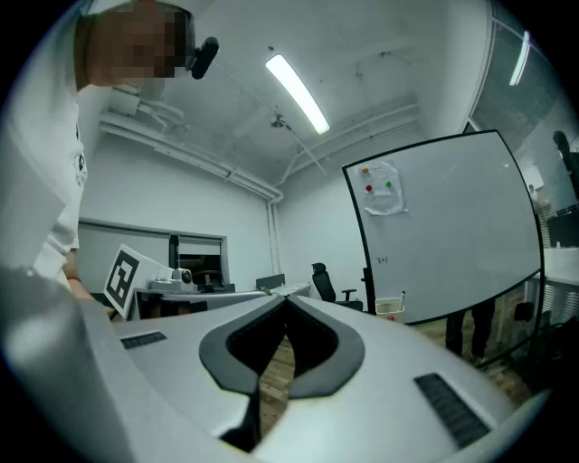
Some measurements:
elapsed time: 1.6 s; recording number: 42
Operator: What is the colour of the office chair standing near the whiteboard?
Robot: The office chair is black.
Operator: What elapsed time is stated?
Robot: The stated elapsed time is 1.6 s.
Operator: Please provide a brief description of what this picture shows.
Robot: The picture shows a wide-angle view of a white-walled office from a gripper-mounted camera, with dark gripper jaws in the foreground, a person holding a board with a black-and-white square pattern on the left, and a large whiteboard on the right.
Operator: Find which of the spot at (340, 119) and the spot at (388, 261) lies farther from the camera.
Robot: spot at (340, 119)
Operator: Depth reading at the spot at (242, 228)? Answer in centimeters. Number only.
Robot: 260
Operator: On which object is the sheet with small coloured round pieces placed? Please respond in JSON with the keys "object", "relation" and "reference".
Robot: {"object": "sheet with small coloured round pieces", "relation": "on", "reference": "whiteboard"}
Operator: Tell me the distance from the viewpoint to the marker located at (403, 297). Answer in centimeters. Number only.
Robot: 45
